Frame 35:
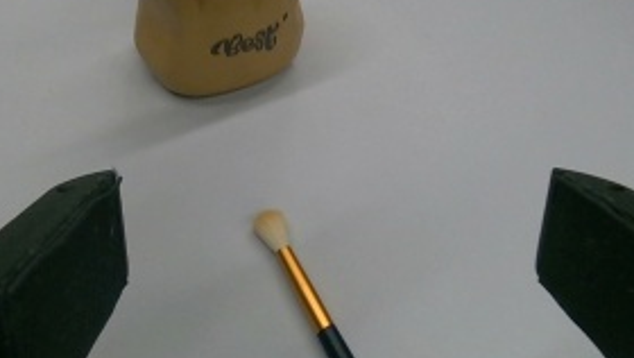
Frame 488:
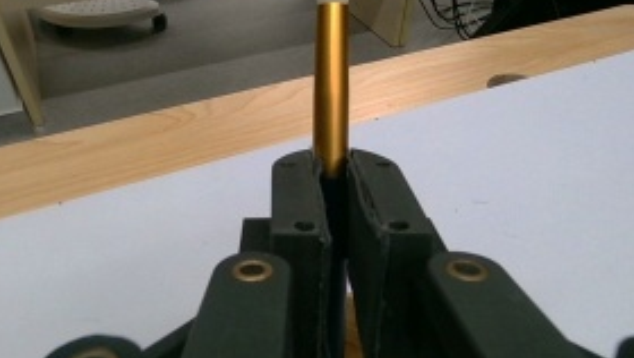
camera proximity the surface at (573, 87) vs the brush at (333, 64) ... the brush at (333, 64)
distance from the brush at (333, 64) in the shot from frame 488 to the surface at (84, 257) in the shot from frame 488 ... 19.5 cm
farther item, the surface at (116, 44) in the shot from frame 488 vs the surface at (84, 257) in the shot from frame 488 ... the surface at (116, 44) in the shot from frame 488
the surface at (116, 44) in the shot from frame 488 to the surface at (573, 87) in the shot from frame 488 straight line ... 158.5 cm
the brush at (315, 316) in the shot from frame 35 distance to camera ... 18.3 cm
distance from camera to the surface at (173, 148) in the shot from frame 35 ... 22.5 cm
